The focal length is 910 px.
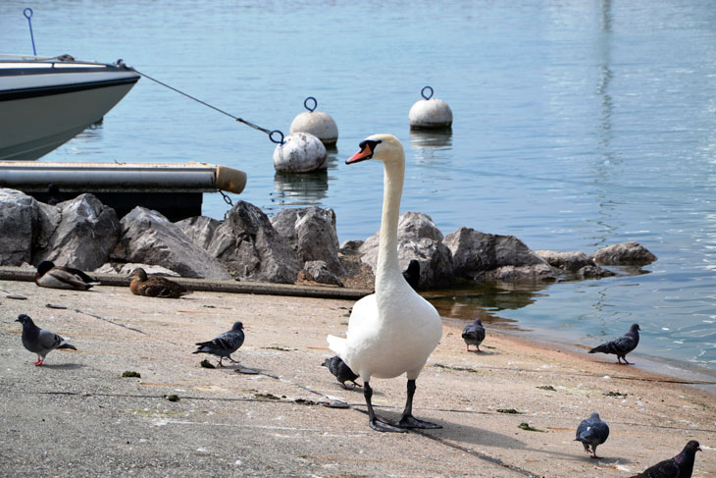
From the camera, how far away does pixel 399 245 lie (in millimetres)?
16203

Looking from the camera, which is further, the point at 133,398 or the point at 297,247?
the point at 297,247

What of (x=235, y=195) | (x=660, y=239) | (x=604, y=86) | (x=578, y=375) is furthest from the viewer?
(x=604, y=86)

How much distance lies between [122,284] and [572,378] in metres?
5.91

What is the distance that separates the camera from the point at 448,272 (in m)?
16.2

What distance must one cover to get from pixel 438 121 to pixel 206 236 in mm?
20227

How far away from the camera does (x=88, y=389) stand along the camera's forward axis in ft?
21.3

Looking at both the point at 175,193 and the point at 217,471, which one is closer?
the point at 217,471

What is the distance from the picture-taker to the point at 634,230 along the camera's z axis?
2005cm

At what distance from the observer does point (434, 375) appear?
8.85 m

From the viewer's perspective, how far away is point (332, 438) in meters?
6.03

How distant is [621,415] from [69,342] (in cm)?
509

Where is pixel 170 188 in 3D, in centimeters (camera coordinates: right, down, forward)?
(-358, -95, 1733)

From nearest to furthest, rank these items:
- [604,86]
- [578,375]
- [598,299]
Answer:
[578,375] < [598,299] < [604,86]

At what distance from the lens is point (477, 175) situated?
27.0 metres

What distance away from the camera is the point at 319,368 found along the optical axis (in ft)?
27.4

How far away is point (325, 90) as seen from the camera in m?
44.8

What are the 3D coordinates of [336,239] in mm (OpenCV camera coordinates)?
(-387, 18, 16688)

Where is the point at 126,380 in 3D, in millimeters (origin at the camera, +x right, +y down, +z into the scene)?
(-1748, 1064, 6855)

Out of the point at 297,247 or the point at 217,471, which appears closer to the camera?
the point at 217,471

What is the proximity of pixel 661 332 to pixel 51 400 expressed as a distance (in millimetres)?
10065

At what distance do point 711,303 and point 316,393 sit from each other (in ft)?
32.1

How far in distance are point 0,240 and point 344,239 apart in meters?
8.08
